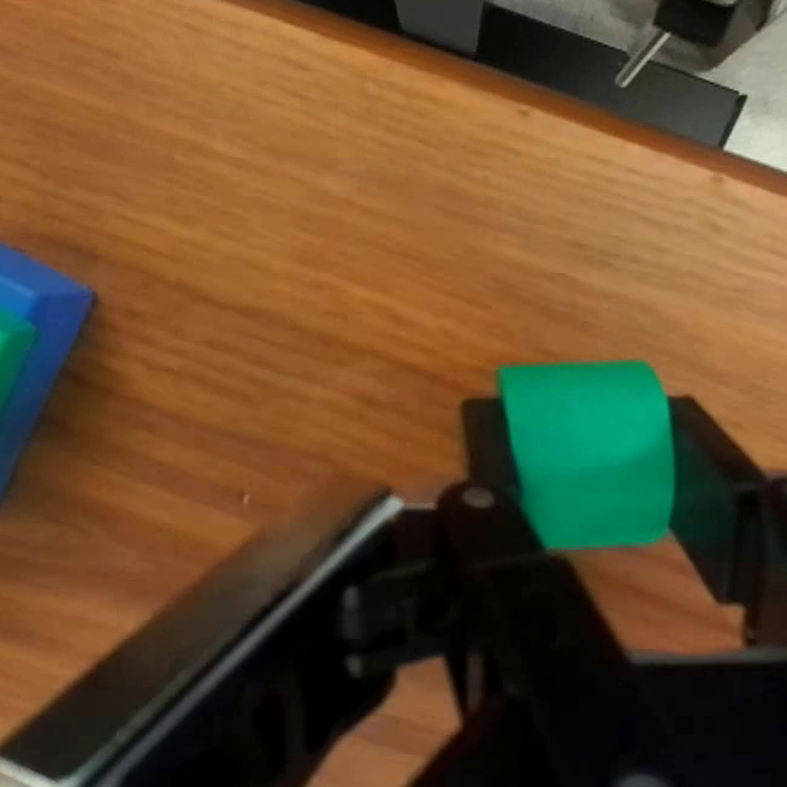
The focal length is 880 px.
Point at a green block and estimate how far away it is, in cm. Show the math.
Pixel: (591, 439)
Endpoints: (582, 365), (595, 545)
Span in the image = √((595 − 582)² + (545 − 365)²) = 180 px
Real span ≈ 3.3 cm
Distance from the camera = focal length × real span / span in the image = 880 × 3.3 / 180 = 16.1 cm
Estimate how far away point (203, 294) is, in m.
0.197
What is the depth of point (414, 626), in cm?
12.0
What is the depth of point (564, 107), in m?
0.196
